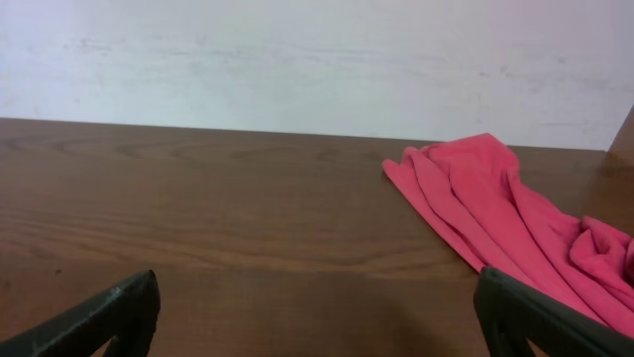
point (377, 302) z distance from camera (mm)	291
point (232, 50) z distance from camera (mm)	532
point (421, 172) z distance from camera (mm)	440
point (250, 127) z distance from camera (mm)	601
point (278, 187) z distance from camera (mm)	444
point (130, 292) z distance from camera (mm)	81
measured depth of point (442, 269) (mm)	329
